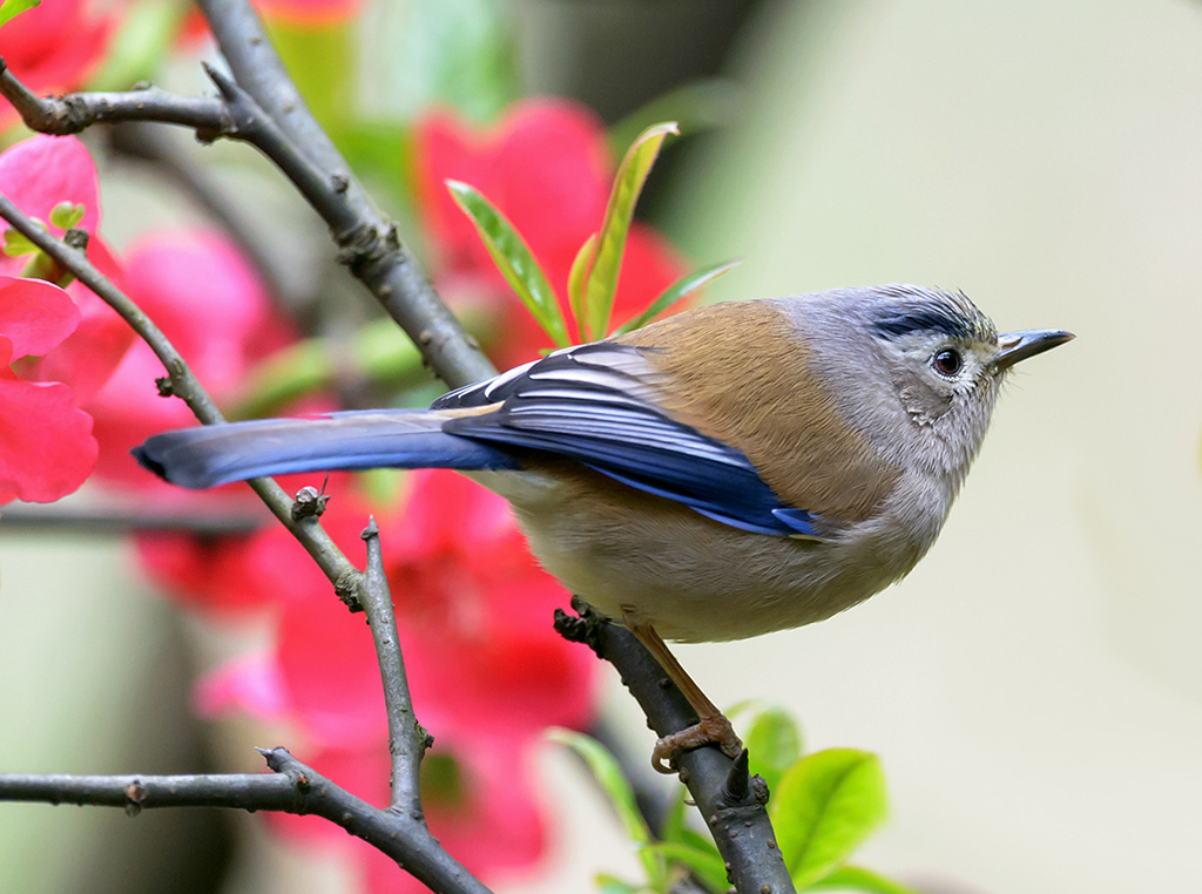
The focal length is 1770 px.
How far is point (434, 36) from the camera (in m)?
0.35
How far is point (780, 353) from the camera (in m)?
0.28
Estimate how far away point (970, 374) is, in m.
0.30
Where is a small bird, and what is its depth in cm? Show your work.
Position in the image: (696, 458)
Edge pixels: (148, 465), (1071, 336)
Span in pixels = √((1071 - 148)² + (465 - 336)²) = 932 px
Physical span ≈ 13.8 cm
Distance from the camera = focal length × physical span / span in pixels = 1770 × 13.8 / 932 = 26.2 cm
